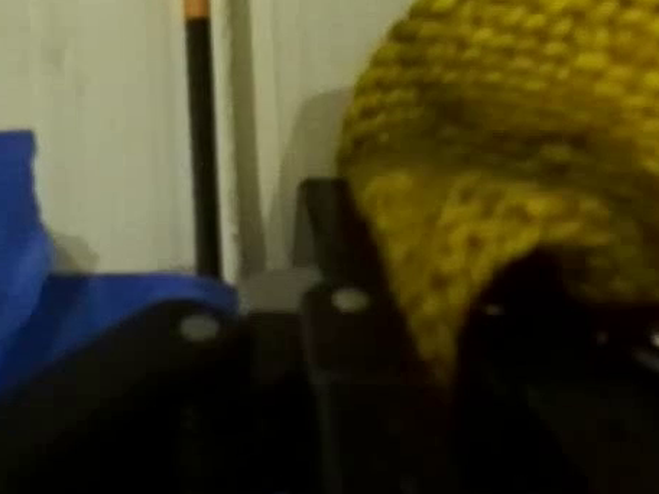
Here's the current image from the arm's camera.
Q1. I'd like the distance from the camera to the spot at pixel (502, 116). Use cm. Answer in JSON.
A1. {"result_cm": 14.1}

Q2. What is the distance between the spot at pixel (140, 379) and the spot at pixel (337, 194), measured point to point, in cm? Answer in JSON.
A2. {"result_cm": 6.1}

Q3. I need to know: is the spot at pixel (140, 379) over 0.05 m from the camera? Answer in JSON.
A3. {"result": true}

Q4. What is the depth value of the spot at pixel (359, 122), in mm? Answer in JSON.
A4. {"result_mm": 162}

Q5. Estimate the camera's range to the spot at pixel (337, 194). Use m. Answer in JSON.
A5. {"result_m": 0.163}

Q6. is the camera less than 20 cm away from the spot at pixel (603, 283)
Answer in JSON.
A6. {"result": true}

